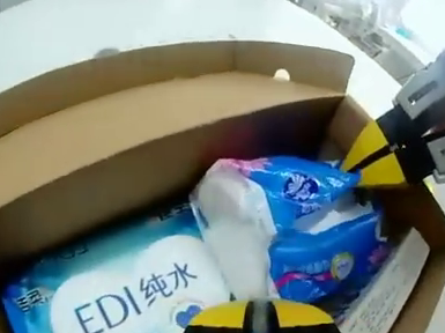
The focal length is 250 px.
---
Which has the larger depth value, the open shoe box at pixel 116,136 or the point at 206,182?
the point at 206,182
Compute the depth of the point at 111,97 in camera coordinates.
0.198 m
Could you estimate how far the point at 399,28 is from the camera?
2.742 m
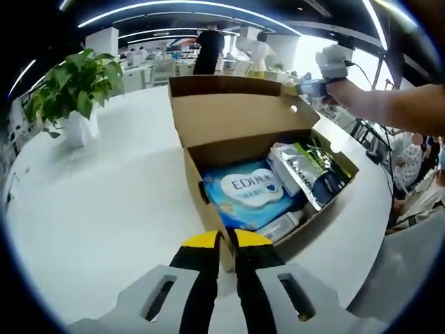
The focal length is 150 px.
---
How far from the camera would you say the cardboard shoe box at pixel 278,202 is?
0.212 m
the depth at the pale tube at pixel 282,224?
0.185 m
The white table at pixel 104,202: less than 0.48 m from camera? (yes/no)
yes
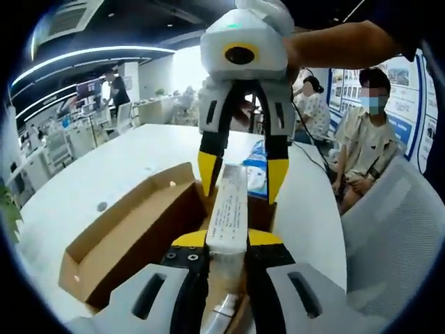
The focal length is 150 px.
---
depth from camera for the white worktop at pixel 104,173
0.416 m
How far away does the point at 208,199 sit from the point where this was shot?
0.274 m
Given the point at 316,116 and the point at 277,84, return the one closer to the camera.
the point at 277,84
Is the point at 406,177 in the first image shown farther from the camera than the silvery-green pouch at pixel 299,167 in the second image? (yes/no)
no
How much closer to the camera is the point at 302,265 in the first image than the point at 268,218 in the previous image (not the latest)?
0.078 m
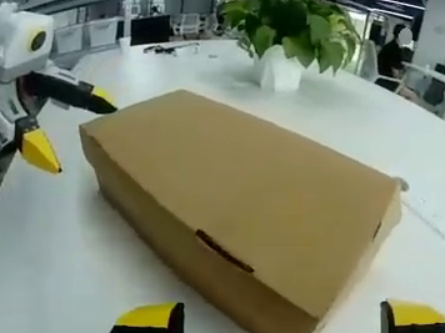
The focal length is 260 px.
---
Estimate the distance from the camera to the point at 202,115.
0.279 m
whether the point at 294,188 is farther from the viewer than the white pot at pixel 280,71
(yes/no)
no
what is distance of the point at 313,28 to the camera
0.499 m
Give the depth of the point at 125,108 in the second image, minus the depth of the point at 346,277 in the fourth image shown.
0.386 m
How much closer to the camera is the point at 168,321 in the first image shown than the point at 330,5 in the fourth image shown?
0.423 m
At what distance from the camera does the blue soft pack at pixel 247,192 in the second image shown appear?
0.216 m
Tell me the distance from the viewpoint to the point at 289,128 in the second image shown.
0.270 m
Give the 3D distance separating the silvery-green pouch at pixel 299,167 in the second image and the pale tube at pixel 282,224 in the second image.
0.091 m
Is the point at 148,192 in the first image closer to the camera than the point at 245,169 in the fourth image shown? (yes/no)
yes
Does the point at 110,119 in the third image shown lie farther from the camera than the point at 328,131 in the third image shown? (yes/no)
yes
